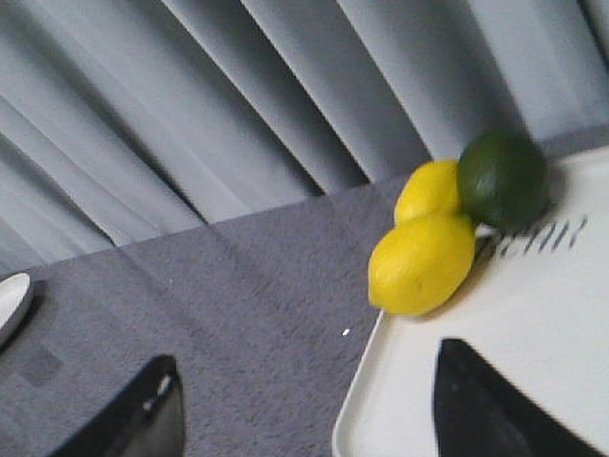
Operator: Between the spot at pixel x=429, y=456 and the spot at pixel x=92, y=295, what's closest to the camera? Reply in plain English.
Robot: Comparing the spot at pixel x=429, y=456 with the spot at pixel x=92, y=295, the nearer to the camera is the spot at pixel x=429, y=456.
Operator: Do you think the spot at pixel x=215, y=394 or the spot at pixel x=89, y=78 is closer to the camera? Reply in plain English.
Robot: Depth-wise, of the spot at pixel x=215, y=394 and the spot at pixel x=89, y=78, the nearer is the spot at pixel x=215, y=394.
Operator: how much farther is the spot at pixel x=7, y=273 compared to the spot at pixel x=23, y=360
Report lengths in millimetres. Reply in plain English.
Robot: Compared with the spot at pixel x=23, y=360, the spot at pixel x=7, y=273 is farther from the lens by 323 mm.
